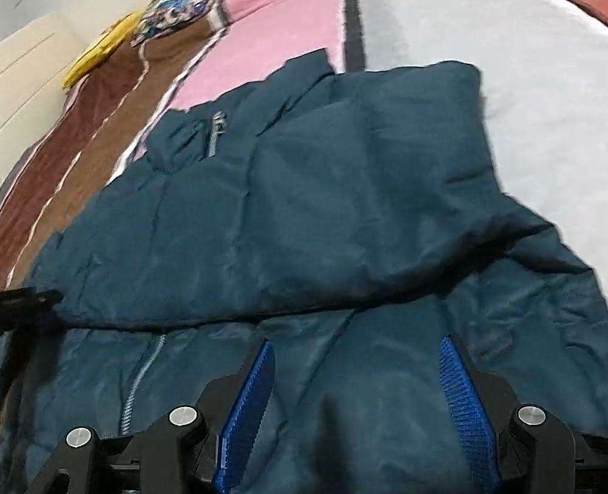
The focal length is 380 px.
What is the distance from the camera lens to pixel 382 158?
21.1 centimetres

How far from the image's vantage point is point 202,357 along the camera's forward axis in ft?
0.72

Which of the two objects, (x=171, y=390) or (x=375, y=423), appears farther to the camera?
(x=171, y=390)

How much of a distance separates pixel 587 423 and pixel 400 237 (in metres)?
0.12

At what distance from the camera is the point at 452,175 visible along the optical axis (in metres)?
0.18

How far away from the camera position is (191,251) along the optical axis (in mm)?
251

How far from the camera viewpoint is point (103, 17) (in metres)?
1.30

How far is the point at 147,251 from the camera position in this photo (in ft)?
0.90

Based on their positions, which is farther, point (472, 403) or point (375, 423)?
point (375, 423)

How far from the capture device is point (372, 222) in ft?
0.63

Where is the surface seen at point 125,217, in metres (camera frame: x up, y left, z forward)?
(0.028, 0.166, 0.316)

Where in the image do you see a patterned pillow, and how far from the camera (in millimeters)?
(183, 1), 970 millimeters

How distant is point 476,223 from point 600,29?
1.275 ft

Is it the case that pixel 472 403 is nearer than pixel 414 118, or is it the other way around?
pixel 472 403

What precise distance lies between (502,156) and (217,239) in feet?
0.66

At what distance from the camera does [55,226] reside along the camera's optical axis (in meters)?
0.58

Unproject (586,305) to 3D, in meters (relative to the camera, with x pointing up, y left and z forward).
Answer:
(-0.026, -0.126, 0.131)

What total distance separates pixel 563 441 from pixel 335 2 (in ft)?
2.70

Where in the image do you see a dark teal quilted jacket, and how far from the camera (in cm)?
(336, 229), 19.9 cm
